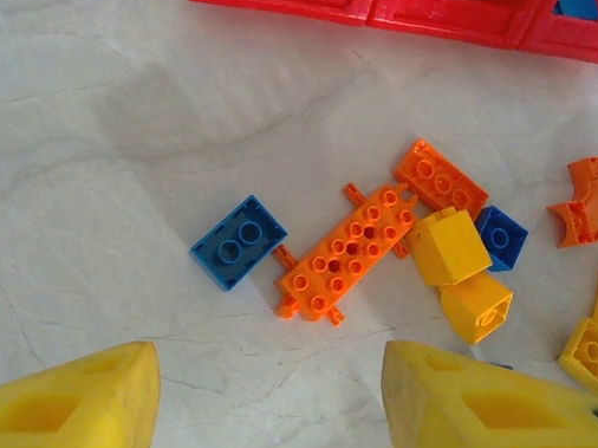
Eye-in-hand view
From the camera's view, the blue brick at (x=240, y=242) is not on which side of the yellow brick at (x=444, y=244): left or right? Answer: Right.
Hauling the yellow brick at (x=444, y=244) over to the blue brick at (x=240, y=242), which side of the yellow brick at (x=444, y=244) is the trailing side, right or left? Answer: Right.
